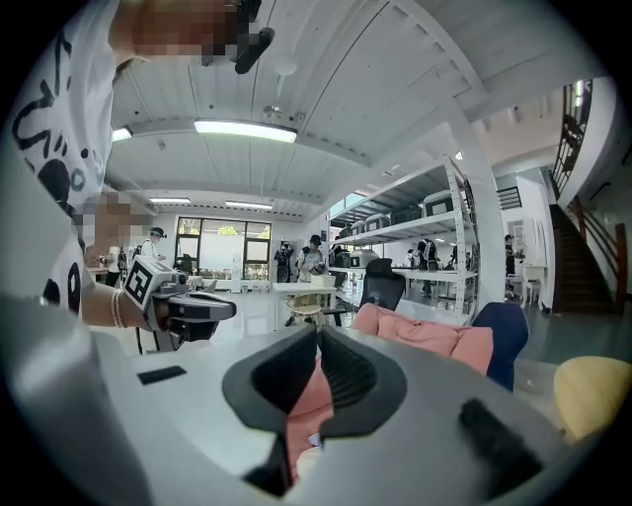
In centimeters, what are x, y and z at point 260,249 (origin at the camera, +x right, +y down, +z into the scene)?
(-215.7, -16.8, 524.0)

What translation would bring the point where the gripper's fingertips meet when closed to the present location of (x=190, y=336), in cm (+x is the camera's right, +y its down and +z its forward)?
(-23.5, 10.1, 10.0)

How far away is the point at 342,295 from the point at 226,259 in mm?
4597

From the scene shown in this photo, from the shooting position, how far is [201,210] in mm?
4385

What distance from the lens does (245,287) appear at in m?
5.068

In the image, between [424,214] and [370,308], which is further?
[424,214]

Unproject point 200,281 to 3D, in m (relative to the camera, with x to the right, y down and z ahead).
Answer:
(-2.143, 0.489, 2.277)

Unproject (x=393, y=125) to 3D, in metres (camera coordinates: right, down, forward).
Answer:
(0.984, -1.718, 1.500)

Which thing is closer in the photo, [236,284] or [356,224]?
[356,224]

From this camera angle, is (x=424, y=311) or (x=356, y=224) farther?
(x=356, y=224)

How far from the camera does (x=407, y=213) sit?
4.142 feet

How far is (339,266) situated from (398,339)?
5.742 feet

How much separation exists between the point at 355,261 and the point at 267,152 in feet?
7.607

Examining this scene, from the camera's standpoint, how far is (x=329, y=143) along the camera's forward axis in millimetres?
1973

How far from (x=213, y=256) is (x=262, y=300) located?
246.9 cm

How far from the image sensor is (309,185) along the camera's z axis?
11.191 ft

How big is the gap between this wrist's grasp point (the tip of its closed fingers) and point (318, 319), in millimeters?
2690

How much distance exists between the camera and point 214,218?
4.654 metres

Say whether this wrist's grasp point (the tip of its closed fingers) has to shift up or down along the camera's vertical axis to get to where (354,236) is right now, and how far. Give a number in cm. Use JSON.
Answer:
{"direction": "up", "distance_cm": 27.5}

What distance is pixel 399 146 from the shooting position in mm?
1674

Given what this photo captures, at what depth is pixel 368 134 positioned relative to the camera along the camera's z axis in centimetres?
176.3

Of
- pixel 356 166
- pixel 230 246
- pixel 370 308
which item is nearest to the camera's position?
pixel 370 308

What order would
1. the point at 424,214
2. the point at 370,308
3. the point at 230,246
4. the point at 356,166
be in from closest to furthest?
the point at 370,308 < the point at 424,214 < the point at 356,166 < the point at 230,246

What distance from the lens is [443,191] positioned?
37.54 inches

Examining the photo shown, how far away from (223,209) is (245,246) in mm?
1563

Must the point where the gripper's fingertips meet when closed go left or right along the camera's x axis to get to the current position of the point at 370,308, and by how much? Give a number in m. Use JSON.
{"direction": "right", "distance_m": 0.292}

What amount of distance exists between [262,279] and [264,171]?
3772 millimetres
